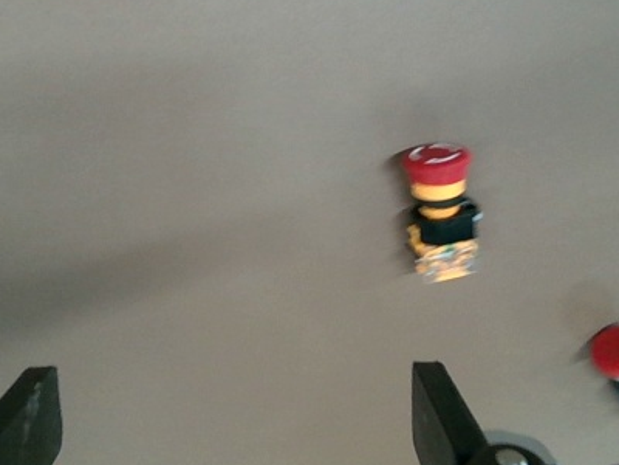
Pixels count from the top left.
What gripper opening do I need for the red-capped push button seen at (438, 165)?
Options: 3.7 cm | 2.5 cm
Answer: 3.7 cm
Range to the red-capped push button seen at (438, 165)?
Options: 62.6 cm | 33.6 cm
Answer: 33.6 cm
